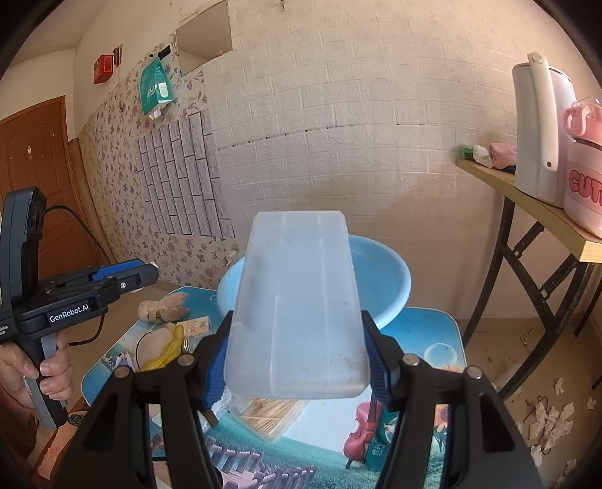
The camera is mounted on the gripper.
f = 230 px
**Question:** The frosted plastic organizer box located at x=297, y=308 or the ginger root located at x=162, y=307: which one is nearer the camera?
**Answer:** the frosted plastic organizer box

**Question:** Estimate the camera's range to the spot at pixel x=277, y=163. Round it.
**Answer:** 78cm

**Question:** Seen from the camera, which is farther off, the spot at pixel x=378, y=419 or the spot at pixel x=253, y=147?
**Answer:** the spot at pixel x=253, y=147

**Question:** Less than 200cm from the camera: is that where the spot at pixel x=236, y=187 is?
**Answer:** yep

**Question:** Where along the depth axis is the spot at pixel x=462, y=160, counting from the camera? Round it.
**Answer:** 52cm

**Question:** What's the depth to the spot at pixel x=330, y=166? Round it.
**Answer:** 72cm

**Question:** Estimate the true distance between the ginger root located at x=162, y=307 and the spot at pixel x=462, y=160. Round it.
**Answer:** 85cm

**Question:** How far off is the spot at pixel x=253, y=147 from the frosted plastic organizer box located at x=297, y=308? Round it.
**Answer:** 81cm

